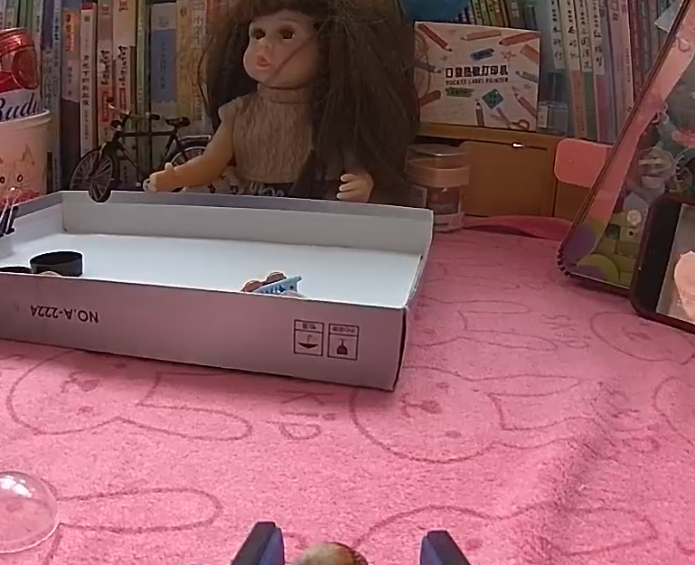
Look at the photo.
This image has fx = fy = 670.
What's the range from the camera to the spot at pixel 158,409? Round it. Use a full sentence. The spot at pixel 158,409 is at a depth of 0.25 m.
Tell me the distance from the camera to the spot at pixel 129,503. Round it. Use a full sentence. The distance between the lens and the spot at pixel 129,503 is 0.19 m.
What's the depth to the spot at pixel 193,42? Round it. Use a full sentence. In this image, the depth of the spot at pixel 193,42 is roughly 0.65 m.
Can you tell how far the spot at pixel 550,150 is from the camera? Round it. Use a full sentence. The range from the camera to the spot at pixel 550,150 is 0.60 m.
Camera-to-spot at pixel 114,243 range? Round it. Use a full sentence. The spot at pixel 114,243 appears at a camera distance of 0.48 m.
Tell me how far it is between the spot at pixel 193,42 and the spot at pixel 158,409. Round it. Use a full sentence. The spot at pixel 193,42 and the spot at pixel 158,409 sit about 0.50 m from each other.
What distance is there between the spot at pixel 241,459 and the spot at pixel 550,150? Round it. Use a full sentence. The estimated distance from the spot at pixel 550,150 to the spot at pixel 241,459 is 0.48 m.
